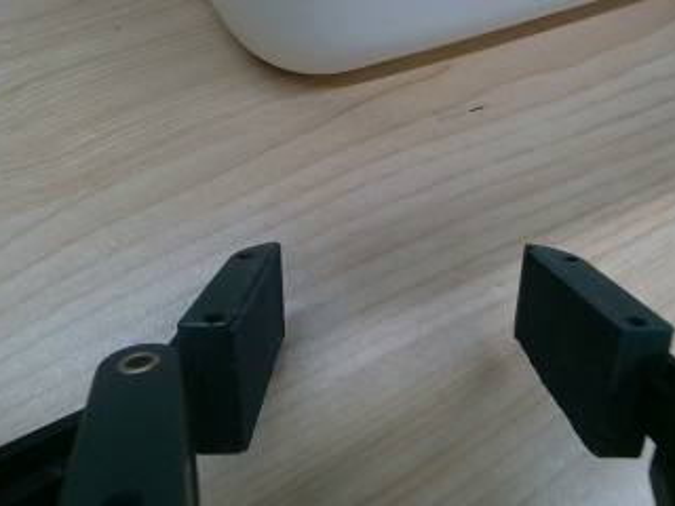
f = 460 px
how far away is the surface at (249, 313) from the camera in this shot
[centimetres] 7.4 centimetres
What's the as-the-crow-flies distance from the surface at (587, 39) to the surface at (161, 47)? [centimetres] 15.5 centimetres
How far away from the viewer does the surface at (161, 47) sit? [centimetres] 15.7 centimetres
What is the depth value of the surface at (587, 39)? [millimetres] 168 millimetres
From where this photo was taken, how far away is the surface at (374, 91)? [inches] 5.9 inches
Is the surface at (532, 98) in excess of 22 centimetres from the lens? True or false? false
